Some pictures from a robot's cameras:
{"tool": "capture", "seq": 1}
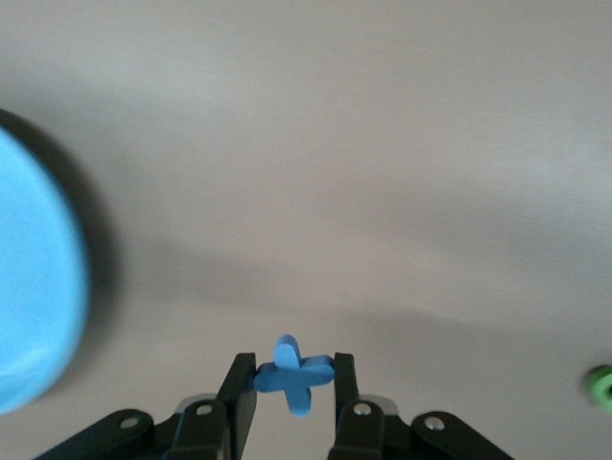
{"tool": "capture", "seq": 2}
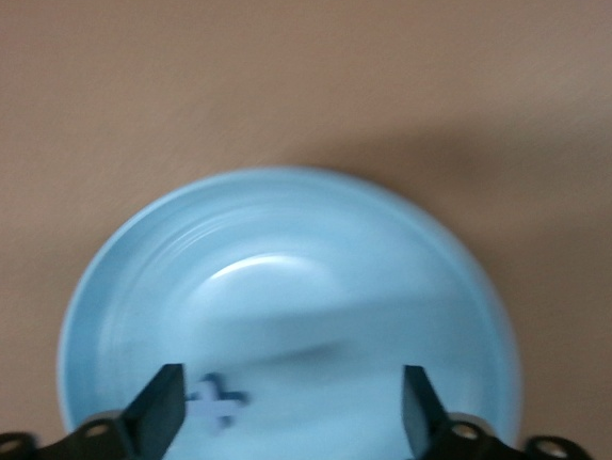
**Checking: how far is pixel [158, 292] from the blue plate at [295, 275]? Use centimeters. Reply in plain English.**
As the crow flies, pixel [158, 292] to the blue plate at [295, 275] is 6.6 cm.

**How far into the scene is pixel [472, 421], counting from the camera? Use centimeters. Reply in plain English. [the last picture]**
The depth of pixel [472, 421] is 10.9 cm.

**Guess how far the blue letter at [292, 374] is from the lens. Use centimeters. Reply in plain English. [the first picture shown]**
Seen from the camera, the blue letter at [292, 374] lies at a depth of 14.4 cm.

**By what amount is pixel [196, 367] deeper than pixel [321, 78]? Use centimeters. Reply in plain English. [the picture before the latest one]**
Depth-wise, pixel [196, 367] exceeds pixel [321, 78] by 3.8 cm.

